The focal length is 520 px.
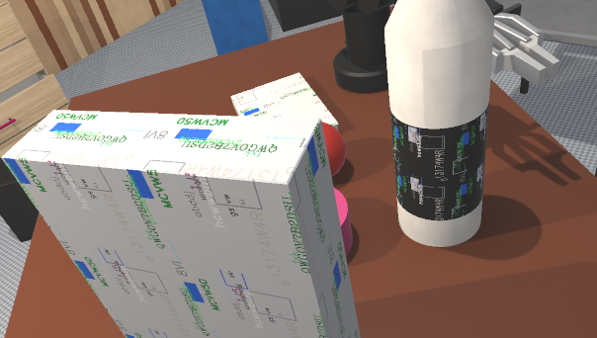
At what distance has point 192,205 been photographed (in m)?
0.287

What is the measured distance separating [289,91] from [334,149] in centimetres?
23.0

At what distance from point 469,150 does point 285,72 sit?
50.2 centimetres

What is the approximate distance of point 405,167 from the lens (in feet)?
1.715

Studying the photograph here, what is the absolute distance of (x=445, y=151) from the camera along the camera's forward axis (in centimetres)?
48.8

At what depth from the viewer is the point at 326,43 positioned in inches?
38.98

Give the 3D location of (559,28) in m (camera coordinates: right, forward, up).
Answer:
(0.669, 1.415, 0.360)

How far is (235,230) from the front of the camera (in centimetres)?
28.9

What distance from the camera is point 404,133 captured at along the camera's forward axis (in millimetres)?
496

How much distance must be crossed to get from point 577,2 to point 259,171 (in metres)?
1.530

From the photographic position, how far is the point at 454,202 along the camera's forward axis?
20.76 inches

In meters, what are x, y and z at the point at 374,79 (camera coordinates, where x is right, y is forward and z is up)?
(0.114, 0.812, 0.136)

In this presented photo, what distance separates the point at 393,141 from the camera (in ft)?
1.730

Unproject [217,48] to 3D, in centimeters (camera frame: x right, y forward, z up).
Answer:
(-41.0, 265.9, 61.0)

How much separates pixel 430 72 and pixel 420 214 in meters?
0.167

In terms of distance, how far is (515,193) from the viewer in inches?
24.04

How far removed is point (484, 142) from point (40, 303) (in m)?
0.531
